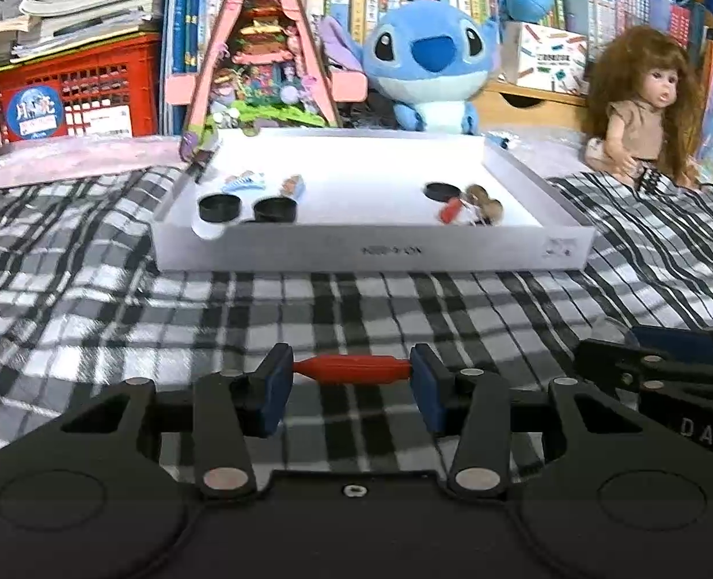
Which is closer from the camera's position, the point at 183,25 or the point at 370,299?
the point at 370,299

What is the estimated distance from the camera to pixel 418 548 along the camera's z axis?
4.9 cm

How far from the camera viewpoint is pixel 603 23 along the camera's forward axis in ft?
1.587

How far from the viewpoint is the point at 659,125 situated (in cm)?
46.9

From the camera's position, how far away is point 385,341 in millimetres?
219

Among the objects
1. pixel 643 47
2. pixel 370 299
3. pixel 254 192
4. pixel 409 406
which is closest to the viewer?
pixel 409 406

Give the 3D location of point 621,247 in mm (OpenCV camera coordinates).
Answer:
(219, -30, 306)

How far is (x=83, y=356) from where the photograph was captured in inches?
7.27

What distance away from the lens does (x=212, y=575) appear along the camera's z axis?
0.042 m

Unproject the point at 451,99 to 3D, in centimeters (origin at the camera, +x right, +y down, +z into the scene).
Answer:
(10.7, -20.9, 43.7)

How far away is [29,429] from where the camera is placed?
0.144 m

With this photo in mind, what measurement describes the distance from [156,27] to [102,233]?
1.109ft

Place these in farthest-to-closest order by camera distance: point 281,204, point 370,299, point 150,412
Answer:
1. point 281,204
2. point 370,299
3. point 150,412

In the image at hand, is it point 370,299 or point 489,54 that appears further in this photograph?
point 489,54

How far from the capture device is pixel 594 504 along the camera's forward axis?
51 millimetres

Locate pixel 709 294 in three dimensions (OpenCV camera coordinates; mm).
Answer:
(294, 13, 269)

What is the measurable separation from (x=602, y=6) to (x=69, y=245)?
0.736 m

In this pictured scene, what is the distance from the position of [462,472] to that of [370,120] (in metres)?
0.527

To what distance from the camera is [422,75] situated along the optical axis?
1.336ft

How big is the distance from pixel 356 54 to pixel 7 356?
1.497 ft

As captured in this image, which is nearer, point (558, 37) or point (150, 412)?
point (150, 412)

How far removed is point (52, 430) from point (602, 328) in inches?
10.64

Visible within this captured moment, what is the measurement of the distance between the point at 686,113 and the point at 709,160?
229 mm
